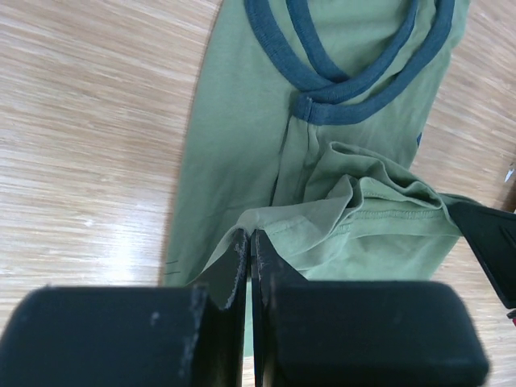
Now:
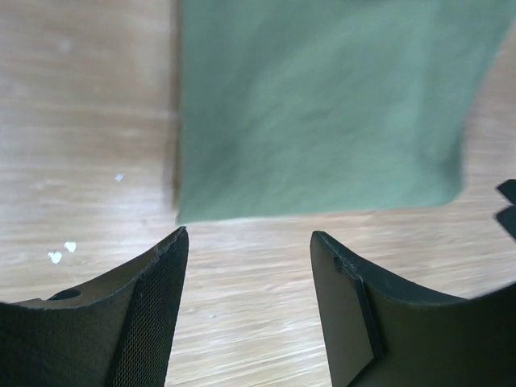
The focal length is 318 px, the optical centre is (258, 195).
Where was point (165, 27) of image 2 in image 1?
[162, 205]
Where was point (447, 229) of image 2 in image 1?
hidden
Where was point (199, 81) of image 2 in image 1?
[183, 241]
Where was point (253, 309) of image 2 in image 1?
out of view
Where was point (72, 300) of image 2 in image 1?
on the gripper
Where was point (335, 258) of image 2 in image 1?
on the gripper
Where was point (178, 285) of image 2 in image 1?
on the gripper
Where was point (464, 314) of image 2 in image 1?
on the gripper
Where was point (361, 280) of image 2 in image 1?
on the gripper
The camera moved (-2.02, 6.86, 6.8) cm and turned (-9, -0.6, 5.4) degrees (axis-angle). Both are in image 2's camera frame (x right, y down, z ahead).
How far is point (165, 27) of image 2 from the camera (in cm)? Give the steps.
Same point in image 1: (162, 205)
Lens distortion: small
Without the rotation = (162, 205) rotated by (9, 0.6, -5.4) degrees = (164, 164)
Disparity in y = 164 - 27 = 137 px
Pixels from centre = 164 - 195 = -31 px
Depth = (focal length · move down - pixels from centre · move ahead) / disparity = (318 · 6.86 - (-31) · 6.8) / 137 = (2181.48 - (-210.8)) / 137 = 2392.28 / 137 = 17.5 cm
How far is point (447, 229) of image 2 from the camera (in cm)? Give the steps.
Same point in image 1: hidden, so can't triangulate
Depth ≈ 35.4 cm
